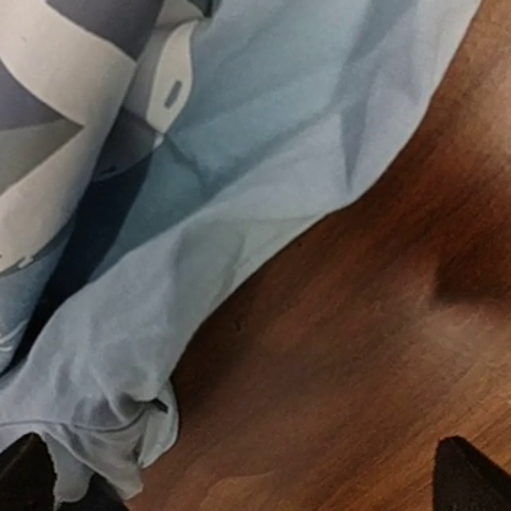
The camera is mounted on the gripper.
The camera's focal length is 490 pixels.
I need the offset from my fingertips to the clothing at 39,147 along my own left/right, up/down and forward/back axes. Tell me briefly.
0.044m left, 0.060m up and 0.033m forward.
